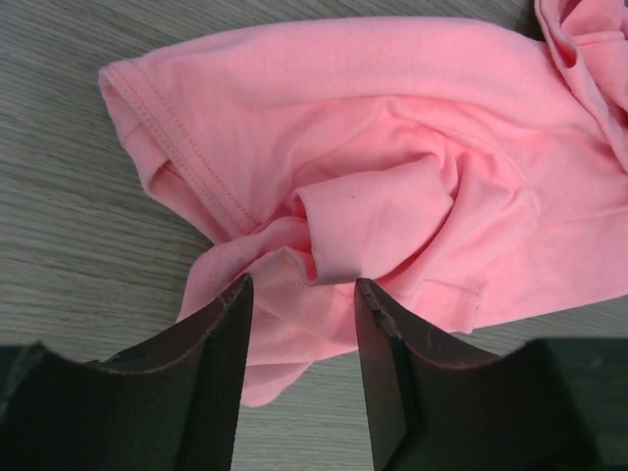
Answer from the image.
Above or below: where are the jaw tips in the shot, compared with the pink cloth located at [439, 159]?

below

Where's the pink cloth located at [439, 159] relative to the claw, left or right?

right

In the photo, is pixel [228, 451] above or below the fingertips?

below

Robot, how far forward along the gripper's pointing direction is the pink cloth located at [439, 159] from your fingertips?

7 cm

